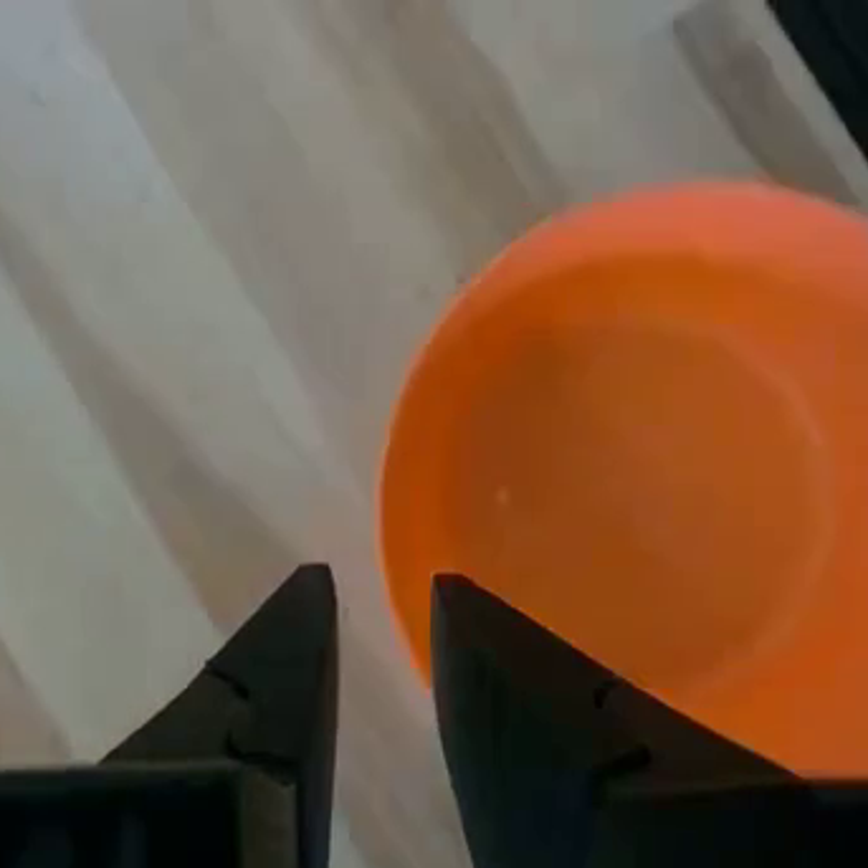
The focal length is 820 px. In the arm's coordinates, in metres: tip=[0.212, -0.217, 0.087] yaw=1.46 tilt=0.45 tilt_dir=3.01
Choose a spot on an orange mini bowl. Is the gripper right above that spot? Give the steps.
Orange mini bowl: pixel (714, 482)
Going straight down, the gripper lands at: (356, 579)
Offset right in the picture ≈ 0.076 m
Offset up in the picture ≈ 0.022 m
Picture right, in the arm's axes = (cos(yaw), sin(yaw)) = (cos(1.46), sin(1.46)) = (0.111, 0.994)
Picture up, in the arm's axes = (-sin(yaw), cos(yaw)) = (-0.994, 0.111)
Move = offset right × picture right + offset up × picture up = 0.076 × (0.111, 0.994) + 0.022 × (-0.994, 0.111) = (-0.013, 0.078) m
Goal = tip + move = (0.212, -0.217) + (-0.013, 0.078) = (0.199, -0.139) m
Length of the move = √((-0.013)² + 0.078²) = 0.079 m
Lined up (within 0.02 m)? 0.079 ≥ 0.02, so no
